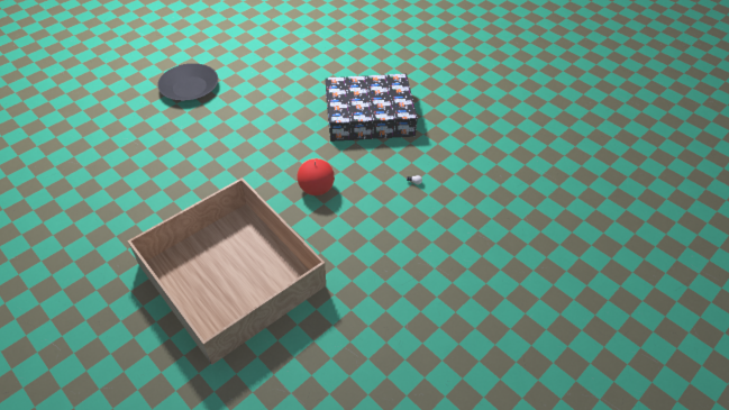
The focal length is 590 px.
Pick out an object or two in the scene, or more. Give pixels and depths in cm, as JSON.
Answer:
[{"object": "box", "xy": [370, 107], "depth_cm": 139.0}, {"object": "bin", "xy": [228, 267], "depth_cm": 115.3}, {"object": "plate", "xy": [188, 81], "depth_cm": 153.1}]

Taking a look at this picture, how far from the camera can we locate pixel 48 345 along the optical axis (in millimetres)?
1041

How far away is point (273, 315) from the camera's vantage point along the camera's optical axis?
106.4 centimetres

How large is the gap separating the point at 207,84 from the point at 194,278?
23.65 inches

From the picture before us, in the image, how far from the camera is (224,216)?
1.24 meters

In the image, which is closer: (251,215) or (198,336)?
(198,336)

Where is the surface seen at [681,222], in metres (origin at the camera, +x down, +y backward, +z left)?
(0.038, -1.252, -0.669)

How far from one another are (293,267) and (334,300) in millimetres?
109

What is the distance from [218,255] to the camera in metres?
1.17

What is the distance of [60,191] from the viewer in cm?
127.9

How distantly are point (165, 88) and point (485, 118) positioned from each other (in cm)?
81.5

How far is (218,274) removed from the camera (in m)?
1.14

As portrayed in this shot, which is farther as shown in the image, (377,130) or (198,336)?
(377,130)

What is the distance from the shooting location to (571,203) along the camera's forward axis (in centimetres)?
128.2

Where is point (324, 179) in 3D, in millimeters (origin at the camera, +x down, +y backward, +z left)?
(-54, -1235, 86)

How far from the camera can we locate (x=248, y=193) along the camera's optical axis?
1.21 meters

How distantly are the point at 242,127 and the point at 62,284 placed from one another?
537 mm
